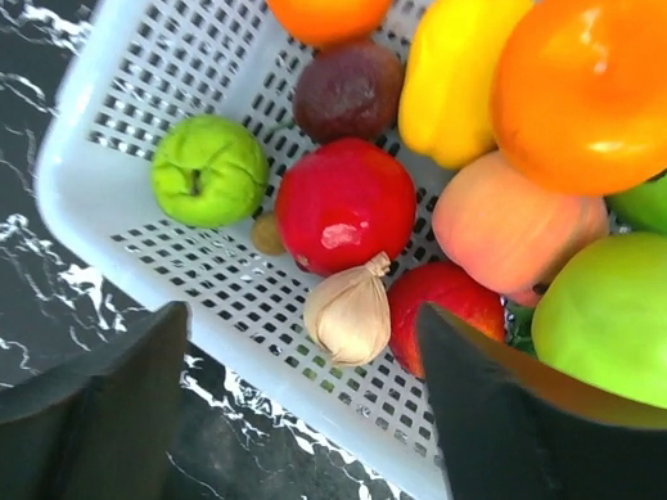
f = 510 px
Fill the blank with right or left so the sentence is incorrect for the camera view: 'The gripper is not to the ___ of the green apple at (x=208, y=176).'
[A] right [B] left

A

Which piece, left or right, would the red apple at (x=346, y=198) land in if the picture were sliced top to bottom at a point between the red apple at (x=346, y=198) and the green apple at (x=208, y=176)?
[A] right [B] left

A

